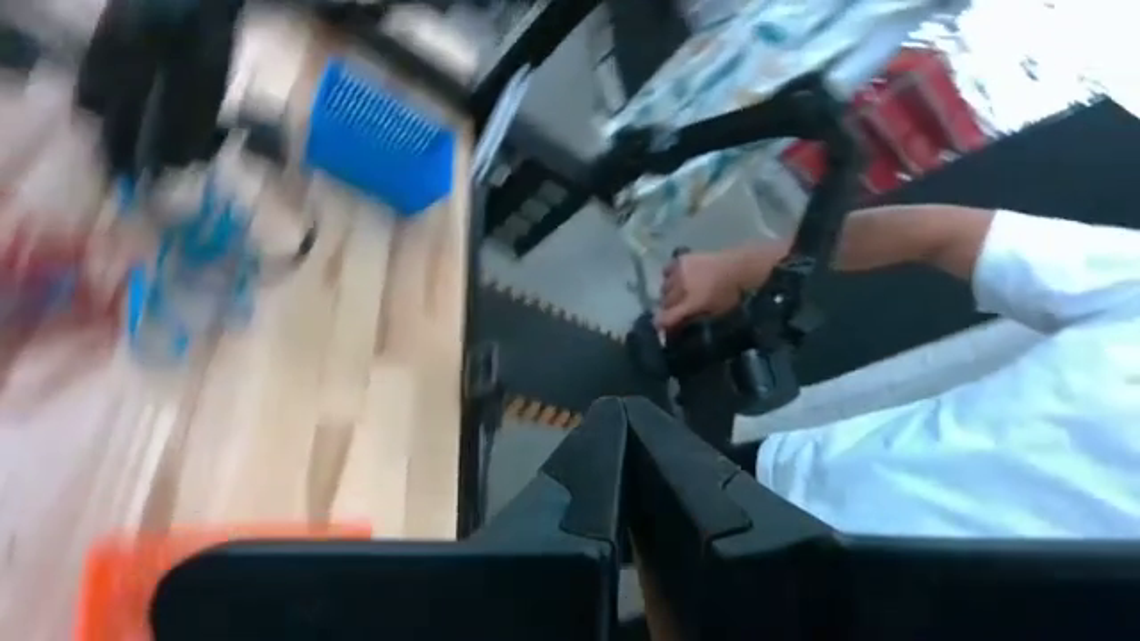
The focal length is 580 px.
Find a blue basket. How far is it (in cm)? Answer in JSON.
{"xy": [378, 145], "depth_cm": 62.6}
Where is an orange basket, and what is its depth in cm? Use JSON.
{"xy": [132, 561], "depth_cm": 34.0}
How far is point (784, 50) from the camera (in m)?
2.663
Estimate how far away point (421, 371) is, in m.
0.555
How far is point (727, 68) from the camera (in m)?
2.942
